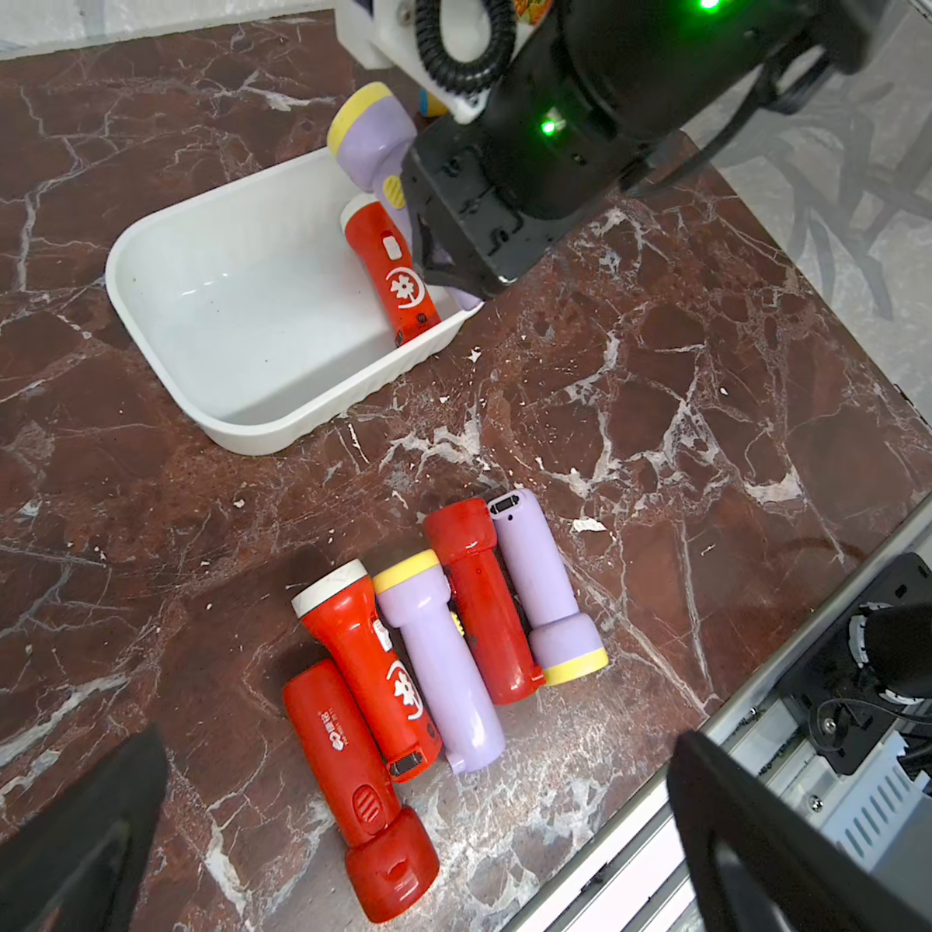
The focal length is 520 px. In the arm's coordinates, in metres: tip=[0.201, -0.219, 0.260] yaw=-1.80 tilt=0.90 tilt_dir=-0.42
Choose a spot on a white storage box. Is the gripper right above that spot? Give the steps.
White storage box: at (238, 323)
Spot straight below the gripper: (321, 722)
Offset right in the picture ≈ -0.078 m
Offset up in the picture ≈ 0.257 m
Picture right, in the arm's axes = (cos(yaw), sin(yaw)) = (cos(-1.80), sin(-1.80)) = (-0.227, -0.974)
Picture up, in the arm's axes = (-sin(yaw), cos(yaw)) = (0.974, -0.227)
Move = offset right × picture right + offset up × picture up = -0.078 × (-0.227, -0.974) + 0.257 × (0.974, -0.227) = (0.268, 0.018) m
New position = tip + move = (0.201, -0.219) + (0.268, 0.018) = (0.469, -0.201) m
Distance to move = √(0.268² + 0.018²) = 0.269 m
Lined up (within 0.02 m)? 0.269 ≥ 0.02, so no
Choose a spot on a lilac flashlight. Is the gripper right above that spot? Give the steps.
Lilac flashlight: at (373, 137)
Spot straight below the gripper: (321, 722)
Offset right in the picture ≈ 0.000 m
Offset up in the picture ≈ 0.278 m
Picture right, in the arm's axes = (cos(yaw), sin(yaw)) = (cos(-1.80), sin(-1.80)) = (-0.227, -0.974)
Picture up, in the arm's axes = (-sin(yaw), cos(yaw)) = (0.974, -0.227)
Move = offset right × picture right + offset up × picture up = 0.000 × (-0.227, -0.974) + 0.278 × (0.974, -0.227) = (0.271, -0.063) m
New position = tip + move = (0.201, -0.219) + (0.271, -0.063) = (0.472, -0.282) m
Distance to move = √(0.271² + (-0.063)²) = 0.278 m
Lined up (within 0.02 m)? 0.278 ≥ 0.02, so no
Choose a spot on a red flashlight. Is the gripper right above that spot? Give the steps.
Red flashlight: at (395, 270)
Spot straight below the gripper: (321, 722)
Offset right in the picture ≈ 0.035 m
Offset up in the picture ≈ 0.298 m
Picture right, in the arm's axes = (cos(yaw), sin(yaw)) = (cos(-1.80), sin(-1.80)) = (-0.227, -0.974)
Picture up, in the arm's axes = (-sin(yaw), cos(yaw)) = (0.974, -0.227)
Move = offset right × picture right + offset up × picture up = 0.035 × (-0.227, -0.974) + 0.298 × (0.974, -0.227) = (0.282, -0.102) m
New position = tip + move = (0.201, -0.219) + (0.282, -0.102) = (0.483, -0.321) m
Distance to move = √(0.282² + (-0.102)²) = 0.300 m
Lined up (within 0.02 m)? 0.300 ≥ 0.02, so no
